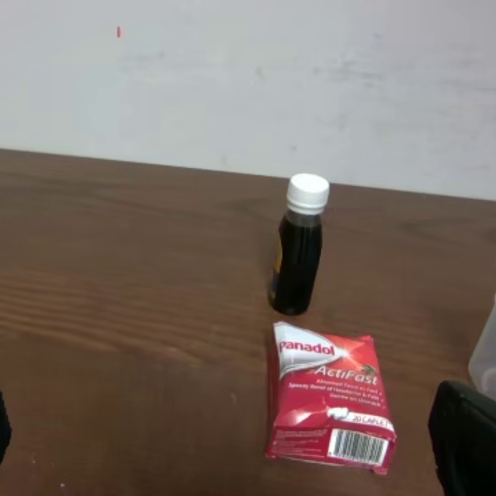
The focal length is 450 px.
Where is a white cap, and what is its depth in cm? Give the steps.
Pixel: (307, 186)
Edge pixels: (287, 194), (328, 194)
Apparent size = 328 − 287 = 41 px
Real size ≈ 2.9 cm
Depth = focal length × real size / apparent size = 450 × 2.9 / 41 = 31.8 cm
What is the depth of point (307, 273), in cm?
34.8
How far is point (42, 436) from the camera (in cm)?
26.8
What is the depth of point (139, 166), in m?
0.619
